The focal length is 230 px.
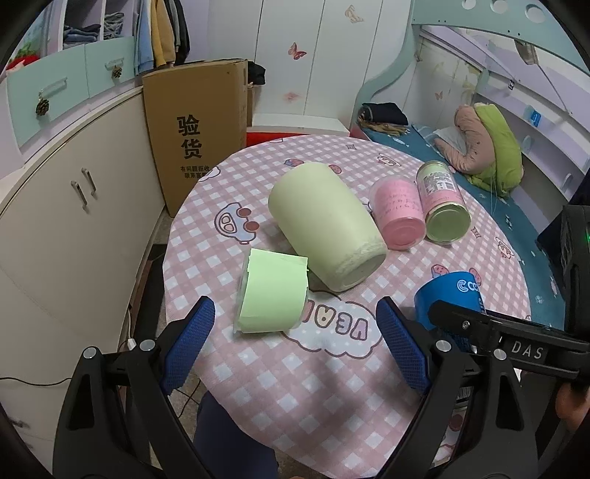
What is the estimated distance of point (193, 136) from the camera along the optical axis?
2.869ft

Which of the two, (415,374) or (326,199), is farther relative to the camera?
(326,199)

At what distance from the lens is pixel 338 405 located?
0.439 feet

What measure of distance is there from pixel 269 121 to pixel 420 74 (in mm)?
1282

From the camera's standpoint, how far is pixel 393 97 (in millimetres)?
1413

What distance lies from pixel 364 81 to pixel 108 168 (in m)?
1.675

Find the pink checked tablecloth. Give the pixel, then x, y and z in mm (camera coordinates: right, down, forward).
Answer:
(332, 387), at (28, 115, 144)

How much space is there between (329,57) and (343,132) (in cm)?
59.3

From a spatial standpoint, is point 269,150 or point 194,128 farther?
point 194,128

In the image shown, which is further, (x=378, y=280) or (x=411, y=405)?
(x=378, y=280)

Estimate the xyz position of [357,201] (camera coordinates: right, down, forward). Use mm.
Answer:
(55, -32, 195)

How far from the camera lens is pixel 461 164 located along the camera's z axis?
1142 mm

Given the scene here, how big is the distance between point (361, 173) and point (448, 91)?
1.919 m

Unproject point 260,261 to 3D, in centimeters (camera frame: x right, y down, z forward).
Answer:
(-2.3, 1.6, 14.6)

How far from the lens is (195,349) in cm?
8.7

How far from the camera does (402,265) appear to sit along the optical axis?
0.236m

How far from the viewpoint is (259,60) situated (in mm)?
1176

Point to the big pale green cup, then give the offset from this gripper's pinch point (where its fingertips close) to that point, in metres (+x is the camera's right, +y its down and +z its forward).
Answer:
(325,225), offset (0.023, -0.044, 0.044)

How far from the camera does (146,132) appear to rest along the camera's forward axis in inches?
31.74

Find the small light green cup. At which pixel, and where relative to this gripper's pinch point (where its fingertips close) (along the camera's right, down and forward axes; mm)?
[271, 291], offset (-15, -1, 8)
